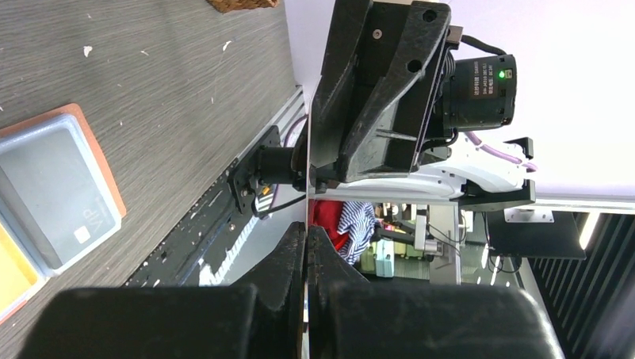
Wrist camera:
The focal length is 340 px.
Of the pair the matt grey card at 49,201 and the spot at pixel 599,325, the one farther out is the spot at pixel 599,325.
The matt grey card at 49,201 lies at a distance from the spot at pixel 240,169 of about 30 centimeters.
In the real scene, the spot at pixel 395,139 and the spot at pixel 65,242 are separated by 24 centimeters, point to point.
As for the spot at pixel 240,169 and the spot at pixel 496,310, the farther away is the spot at pixel 240,169.
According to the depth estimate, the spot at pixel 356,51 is 19 centimeters from the camera.
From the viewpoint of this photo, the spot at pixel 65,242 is 23 centimeters away.
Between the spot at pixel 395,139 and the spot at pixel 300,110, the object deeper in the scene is the spot at pixel 300,110.
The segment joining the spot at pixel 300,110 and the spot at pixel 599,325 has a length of 406 centimeters.
